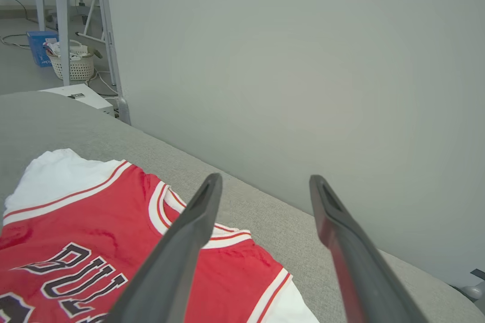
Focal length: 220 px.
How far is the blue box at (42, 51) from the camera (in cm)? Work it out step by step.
Actual size ≈ 21.7 cm
Edges: (42, 31), (42, 66)
Size in the image = 66 - 31 = 35 px
Depth = focal length · actual size / size in the image = 220 · 21.7 / 35 = 136.4 cm
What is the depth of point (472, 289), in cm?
49.2
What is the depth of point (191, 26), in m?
0.520
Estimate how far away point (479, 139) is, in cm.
35.9
